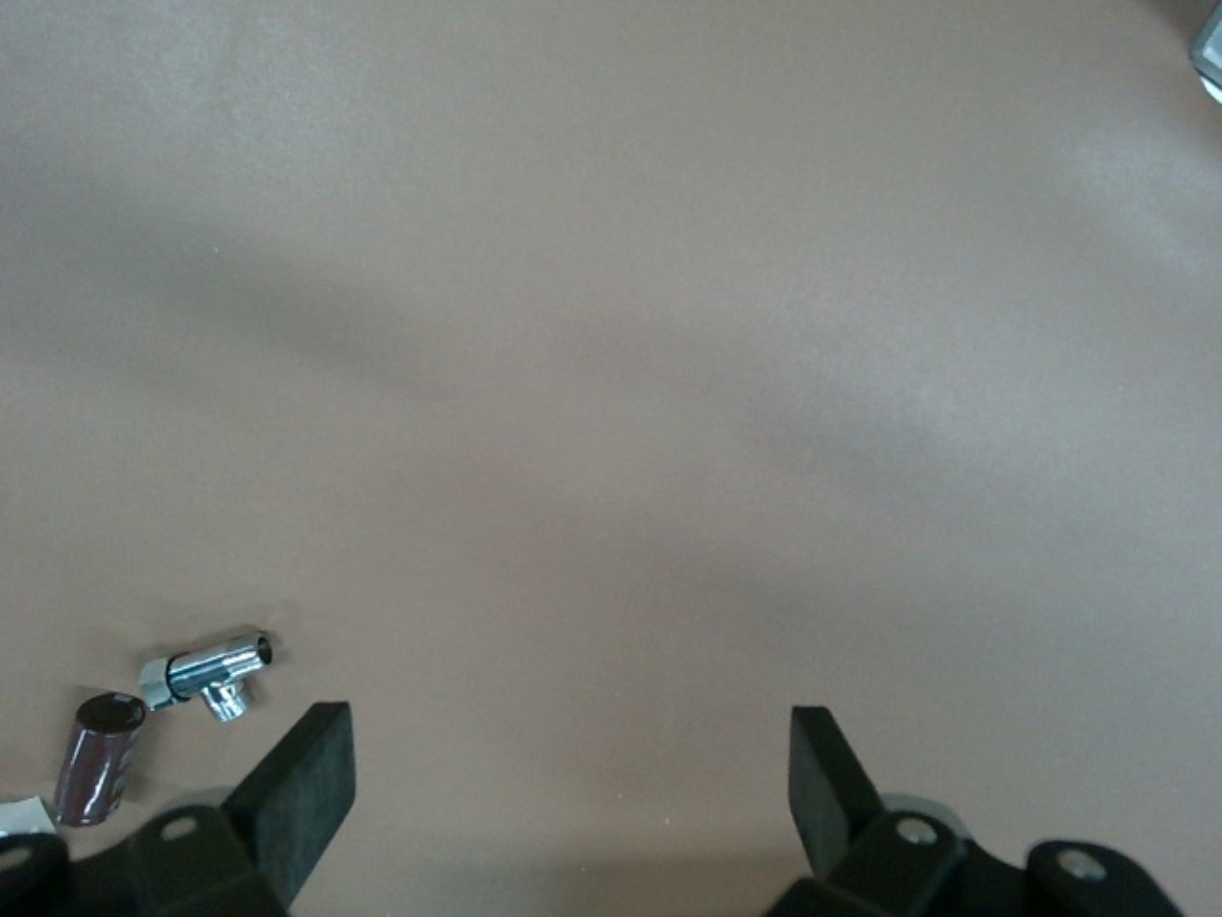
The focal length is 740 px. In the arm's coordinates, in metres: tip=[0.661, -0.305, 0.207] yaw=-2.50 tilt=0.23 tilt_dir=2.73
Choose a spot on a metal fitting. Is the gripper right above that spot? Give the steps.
Metal fitting: at (214, 673)
Where the gripper would land: (546, 474)
Error right in the picture: about -0.167 m
Error up in the picture: about -0.090 m
Picture right, in the arm's axes = (cos(yaw), sin(yaw)) = (cos(-2.50), sin(-2.50)) = (-0.801, -0.598)
Picture up, in the arm's axes = (-sin(yaw), cos(yaw)) = (0.598, -0.801)
Move = error right * picture right + error up * picture up = -0.167 * (-0.801, -0.598) + (-0.090) * (0.598, -0.801) = (0.080, 0.172) m
Target = tip + move = (0.661, -0.305) + (0.080, 0.172) = (0.741, -0.133) m
Distance to move = sqrt(0.080^2 + 0.172^2) = 0.190 m
Lined up (within 0.02 m)? 0.190 >= 0.02, so no
